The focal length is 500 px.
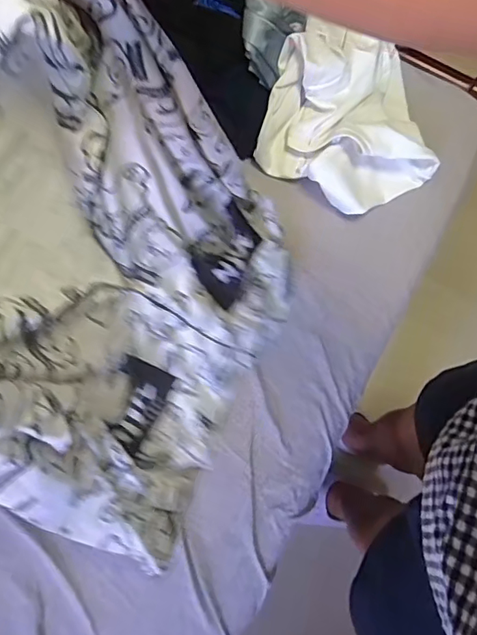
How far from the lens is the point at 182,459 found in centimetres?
77.3

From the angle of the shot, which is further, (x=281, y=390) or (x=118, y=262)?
(x=281, y=390)

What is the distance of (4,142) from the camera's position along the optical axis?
1.216ft

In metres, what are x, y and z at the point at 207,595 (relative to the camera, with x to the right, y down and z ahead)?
(-0.043, 0.371, 0.780)

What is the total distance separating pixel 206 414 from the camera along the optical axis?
0.792 m

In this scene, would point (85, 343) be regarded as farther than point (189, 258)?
No

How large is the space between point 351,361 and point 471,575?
554 mm

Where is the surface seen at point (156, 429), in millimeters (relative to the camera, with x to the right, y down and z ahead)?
(-118, 149, 760)

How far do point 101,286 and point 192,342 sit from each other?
0.196 metres

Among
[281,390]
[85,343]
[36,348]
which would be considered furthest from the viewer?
[281,390]

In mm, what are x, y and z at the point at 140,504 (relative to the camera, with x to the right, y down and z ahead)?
(-129, 231, 712)

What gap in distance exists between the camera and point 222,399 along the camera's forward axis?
2.637 feet

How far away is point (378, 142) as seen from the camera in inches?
32.65

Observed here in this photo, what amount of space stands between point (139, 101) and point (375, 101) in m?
0.587

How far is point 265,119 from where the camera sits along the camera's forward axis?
86.4cm

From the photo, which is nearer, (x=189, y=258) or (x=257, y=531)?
(x=189, y=258)

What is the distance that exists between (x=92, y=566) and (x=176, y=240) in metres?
0.494

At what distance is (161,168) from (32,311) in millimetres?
197

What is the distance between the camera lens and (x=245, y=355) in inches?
31.49

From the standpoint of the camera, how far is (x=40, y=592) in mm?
789

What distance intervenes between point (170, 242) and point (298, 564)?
108.4 centimetres

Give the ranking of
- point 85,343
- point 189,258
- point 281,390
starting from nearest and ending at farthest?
1. point 85,343
2. point 189,258
3. point 281,390

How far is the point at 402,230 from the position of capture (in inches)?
35.82
